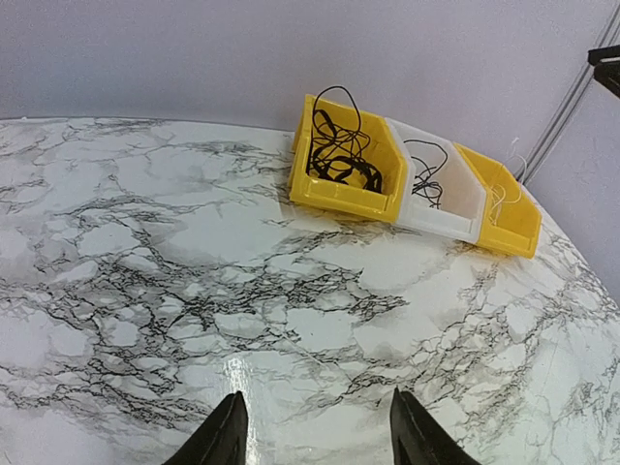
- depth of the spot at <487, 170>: 496 millimetres
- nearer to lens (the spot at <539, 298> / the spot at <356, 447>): the spot at <356, 447>
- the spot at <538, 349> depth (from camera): 317 millimetres
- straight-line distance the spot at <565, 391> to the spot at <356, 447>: 279 millimetres
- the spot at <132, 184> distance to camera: 314 millimetres
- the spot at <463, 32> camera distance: 450 millimetres
